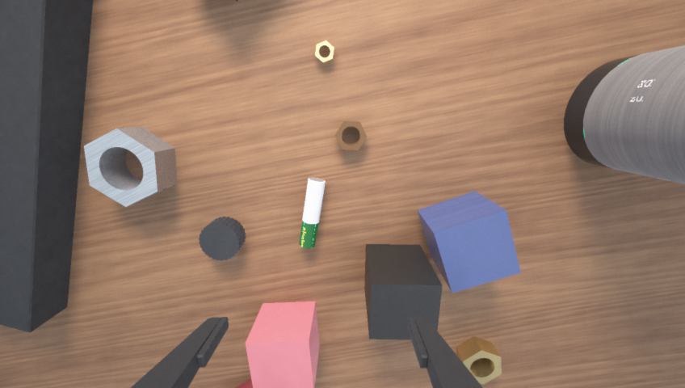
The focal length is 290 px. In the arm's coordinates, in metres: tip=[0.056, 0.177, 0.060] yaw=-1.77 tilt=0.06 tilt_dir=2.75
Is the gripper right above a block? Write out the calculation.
Block: pixel (399, 289)
Spot straight below the gripper: (330, 230)
Gap right in the picture ≈ 0.037 m
Gap up in the picture ≈ -0.013 m
Picture right, in the arm's axes = (cos(yaw), sin(yaw)) = (cos(-1.77), sin(-1.77)) = (-0.198, -0.980)
Picture up, in the arm's axes = (-sin(yaw), cos(yaw)) = (0.980, -0.198)
Move = gap right · picture right + gap up · picture up = 0.037 · (-0.198, -0.980) + (-0.013) · (0.980, -0.198) = (-0.020, -0.034) m
Goal = tip + move = (0.056, 0.177) + (-0.020, -0.034) = (0.036, 0.143) m
Distance to move = √((-0.020)² + (-0.034)²) = 0.039 m
Lined up (within 0.02 m)? 0.039 ≥ 0.02, so no
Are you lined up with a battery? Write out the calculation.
Battery: pixel (312, 212)
Spot straight below the gripper: (330, 230)
Gap right in the picture ≈ -0.010 m
Gap up in the picture ≈ 0.016 m
Picture right, in the arm's axes = (cos(yaw), sin(yaw)) = (cos(-1.77), sin(-1.77)) = (-0.198, -0.980)
Picture up, in the arm's axes = (-sin(yaw), cos(yaw)) = (0.980, -0.198)
Move = gap right · picture right + gap up · picture up = -0.010 · (-0.198, -0.980) + 0.016 · (0.980, -0.198) = (0.018, 0.007) m
Goal = tip + move = (0.056, 0.177) + (0.018, 0.007) = (0.074, 0.184) m
Distance to move = √(0.018² + 0.007²) = 0.019 m
Lined up (within 0.02 m)? 0.019 < 0.02, so yes
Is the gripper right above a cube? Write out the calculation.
Cube: pixel (469, 241)
Spot straight below the gripper: (330, 230)
Gap right in the picture ≈ 0.075 m
Gap up in the picture ≈ 0.010 m, ignoring height (the point only appears below the landing spot because of the viewpoint)
Picture right, in the arm's axes = (cos(yaw), sin(yaw)) = (cos(-1.77), sin(-1.77)) = (-0.198, -0.980)
Picture up, in the arm's axes = (-sin(yaw), cos(yaw)) = (0.980, -0.198)
Move = gap right · picture right + gap up · picture up = 0.075 · (-0.198, -0.980) + 0.010 · (0.980, -0.198) = (-0.005, -0.075) m
Goal = tip + move = (0.056, 0.177) + (-0.005, -0.075) = (0.051, 0.102) m
Distance to move = √((-0.005)² + (-0.075)²) = 0.075 m
Lined up (within 0.02 m)? 0.075 ≥ 0.02, so no
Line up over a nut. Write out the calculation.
Nut: pixel (354, 145)
Spot straight below the gripper: (330, 230)
Gap right in the picture ≈ 0.015 m
Gap up in the picture ≈ 0.056 m
Picture right, in the arm's axes = (cos(yaw), sin(yaw)) = (cos(-1.77), sin(-1.77)) = (-0.198, -0.980)
Picture up, in the arm's axes = (-sin(yaw), cos(yaw)) = (0.980, -0.198)
Move = gap right · picture right + gap up · picture up = 0.015 · (-0.198, -0.980) + 0.056 · (0.980, -0.198) = (0.052, -0.026) m
Goal = tip + move = (0.056, 0.177) + (0.052, -0.026) = (0.108, 0.151) m
Distance to move = √(0.052² + (-0.026)²) = 0.058 m
Lined up already (within 0.02 m)? 0.058 ≥ 0.02, so no
